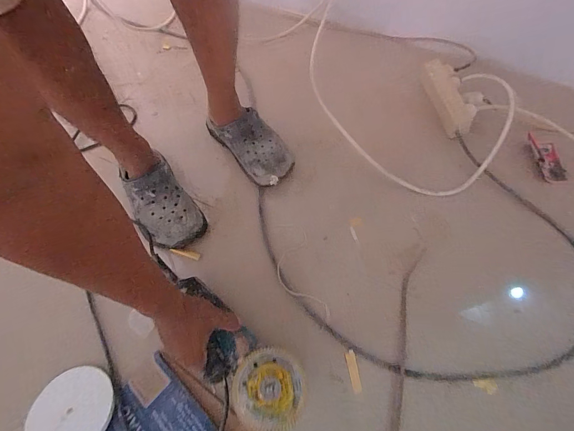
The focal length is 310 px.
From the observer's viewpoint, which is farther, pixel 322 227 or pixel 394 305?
pixel 322 227

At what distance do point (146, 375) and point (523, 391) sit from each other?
0.591m

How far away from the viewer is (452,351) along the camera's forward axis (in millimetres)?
511

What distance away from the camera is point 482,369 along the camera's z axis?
500mm

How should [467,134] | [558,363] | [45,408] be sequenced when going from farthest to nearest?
[467,134] → [558,363] → [45,408]

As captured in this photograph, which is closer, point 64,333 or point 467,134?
point 64,333

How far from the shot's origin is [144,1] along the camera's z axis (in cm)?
82.6

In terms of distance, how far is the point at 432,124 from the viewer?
27.60 inches

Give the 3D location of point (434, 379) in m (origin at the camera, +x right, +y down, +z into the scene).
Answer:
(0.233, 0.259, 0.490)

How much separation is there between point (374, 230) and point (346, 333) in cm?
19.9

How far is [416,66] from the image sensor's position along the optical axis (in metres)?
0.752

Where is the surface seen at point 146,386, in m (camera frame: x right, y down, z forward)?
(-0.216, 0.263, 0.477)

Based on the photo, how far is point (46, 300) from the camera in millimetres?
545

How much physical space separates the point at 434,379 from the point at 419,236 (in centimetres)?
23.9

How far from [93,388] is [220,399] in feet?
0.636

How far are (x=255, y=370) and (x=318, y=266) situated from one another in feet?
0.697

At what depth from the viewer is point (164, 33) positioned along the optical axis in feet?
2.795

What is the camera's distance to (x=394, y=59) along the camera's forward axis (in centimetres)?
78.3

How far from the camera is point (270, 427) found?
0.396m

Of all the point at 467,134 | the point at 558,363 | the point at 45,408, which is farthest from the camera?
the point at 467,134

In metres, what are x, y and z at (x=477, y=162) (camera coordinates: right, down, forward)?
(0.390, -0.109, 0.635)

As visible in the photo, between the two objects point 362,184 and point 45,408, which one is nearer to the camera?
point 45,408

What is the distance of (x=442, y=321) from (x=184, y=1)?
0.658m
